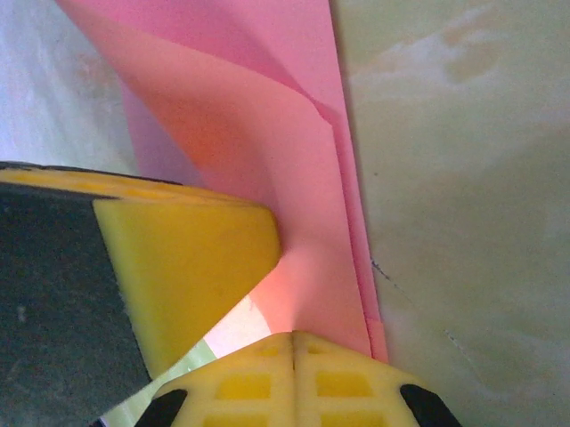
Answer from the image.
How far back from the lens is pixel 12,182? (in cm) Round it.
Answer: About 6 cm.
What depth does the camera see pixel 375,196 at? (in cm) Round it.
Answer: It's roughly 7 cm from the lens.
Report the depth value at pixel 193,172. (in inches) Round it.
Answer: Somewhere near 4 in.
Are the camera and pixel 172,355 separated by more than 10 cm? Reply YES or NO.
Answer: NO
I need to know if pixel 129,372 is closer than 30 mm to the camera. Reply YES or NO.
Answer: NO
